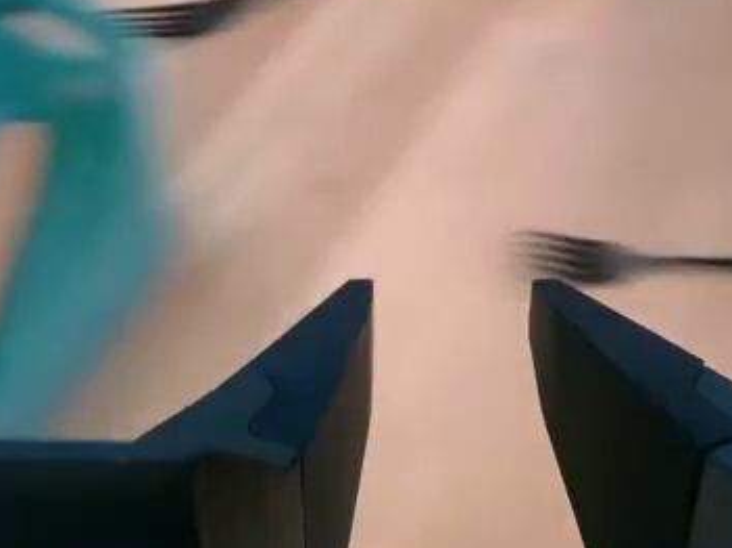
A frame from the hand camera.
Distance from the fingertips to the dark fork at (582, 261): twenty-four centimetres.
